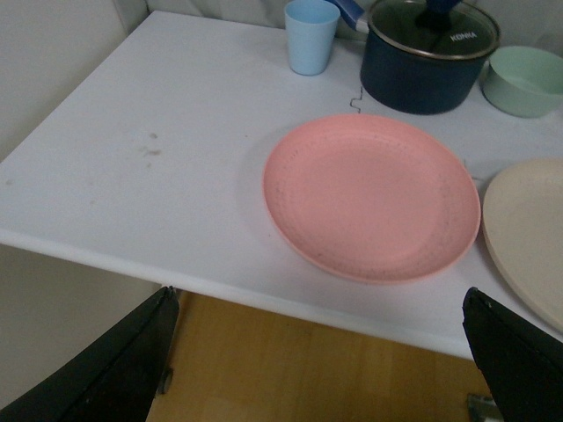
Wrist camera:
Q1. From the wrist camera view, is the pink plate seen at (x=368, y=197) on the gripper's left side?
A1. No

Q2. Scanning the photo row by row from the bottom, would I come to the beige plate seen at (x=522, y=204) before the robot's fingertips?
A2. No.

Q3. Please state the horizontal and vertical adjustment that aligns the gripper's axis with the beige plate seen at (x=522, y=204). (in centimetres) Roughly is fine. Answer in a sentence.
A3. Shift 26 cm to the right and 11 cm down.

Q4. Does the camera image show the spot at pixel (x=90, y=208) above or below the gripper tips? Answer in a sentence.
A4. The spot at pixel (x=90, y=208) appears above the gripper tips in the camera image.

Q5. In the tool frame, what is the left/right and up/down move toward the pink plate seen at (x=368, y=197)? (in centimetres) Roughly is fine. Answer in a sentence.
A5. The alignment correction needed for the pink plate seen at (x=368, y=197) in the gripper's own frame is 9 cm to the right and 11 cm down.

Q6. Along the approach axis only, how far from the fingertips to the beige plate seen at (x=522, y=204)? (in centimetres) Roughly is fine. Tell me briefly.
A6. The beige plate seen at (x=522, y=204): 26 cm.

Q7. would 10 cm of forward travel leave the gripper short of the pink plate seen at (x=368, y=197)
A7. Yes

